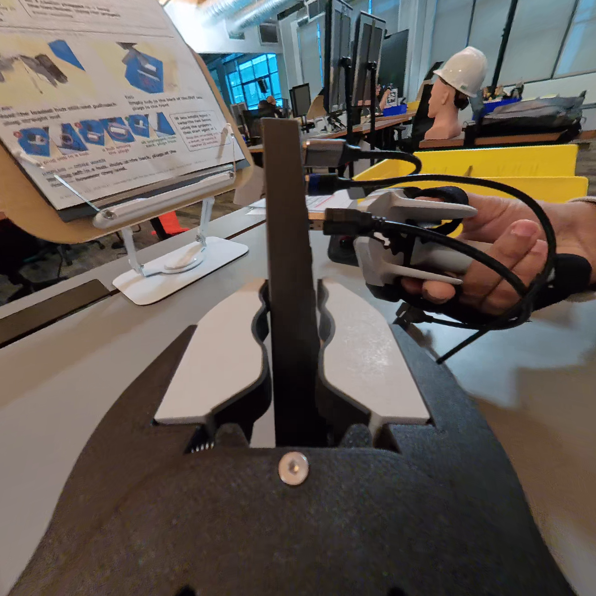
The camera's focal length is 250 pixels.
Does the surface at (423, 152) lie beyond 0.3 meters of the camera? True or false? true
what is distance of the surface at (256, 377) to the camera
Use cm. ~7.3 centimeters
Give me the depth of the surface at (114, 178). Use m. ~0.311 meters
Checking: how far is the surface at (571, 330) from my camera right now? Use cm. ~23.8 centimeters
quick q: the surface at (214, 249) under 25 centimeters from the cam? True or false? false
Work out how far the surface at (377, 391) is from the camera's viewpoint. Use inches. ~2.7 inches
